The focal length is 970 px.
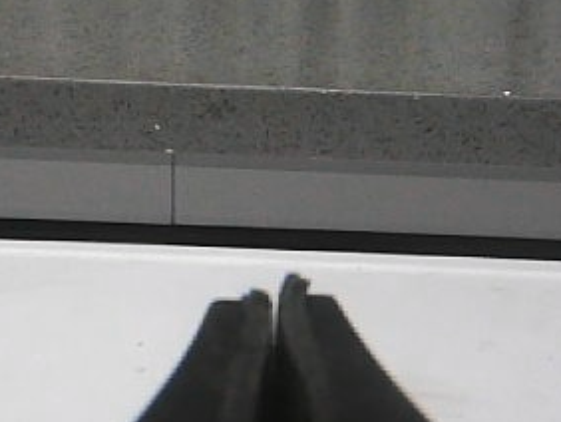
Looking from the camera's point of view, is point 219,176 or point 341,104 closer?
point 341,104

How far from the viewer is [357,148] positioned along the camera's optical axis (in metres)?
0.515

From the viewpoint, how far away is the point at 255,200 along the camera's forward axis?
545mm

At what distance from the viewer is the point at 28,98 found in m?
0.506

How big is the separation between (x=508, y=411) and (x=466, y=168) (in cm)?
14.3

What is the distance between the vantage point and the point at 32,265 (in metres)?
0.524

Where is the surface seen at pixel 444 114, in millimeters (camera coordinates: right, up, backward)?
(85, 50, -505)

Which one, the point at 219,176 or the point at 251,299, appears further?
the point at 219,176

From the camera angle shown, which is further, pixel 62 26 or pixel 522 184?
pixel 62 26

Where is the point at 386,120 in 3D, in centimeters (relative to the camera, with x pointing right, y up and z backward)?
(5.6, 4.7, -50.8)

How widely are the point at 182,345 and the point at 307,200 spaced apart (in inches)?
4.83

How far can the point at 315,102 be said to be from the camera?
0.504 m

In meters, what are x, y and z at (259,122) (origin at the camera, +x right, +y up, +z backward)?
(-0.011, 0.047, -0.510)

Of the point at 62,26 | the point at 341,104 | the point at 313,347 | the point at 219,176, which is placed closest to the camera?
the point at 313,347

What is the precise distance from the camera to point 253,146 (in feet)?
1.696

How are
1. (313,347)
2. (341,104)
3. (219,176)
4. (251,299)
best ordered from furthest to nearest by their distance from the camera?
(219,176)
(341,104)
(251,299)
(313,347)

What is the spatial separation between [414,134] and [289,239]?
9.8 centimetres

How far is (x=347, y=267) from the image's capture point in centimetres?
53.5

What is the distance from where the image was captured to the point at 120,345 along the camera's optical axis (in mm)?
460

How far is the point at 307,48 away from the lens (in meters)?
0.570

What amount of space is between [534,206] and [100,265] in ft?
0.786

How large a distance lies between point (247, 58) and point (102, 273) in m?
0.143

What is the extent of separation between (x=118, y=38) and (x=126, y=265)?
14.0 centimetres
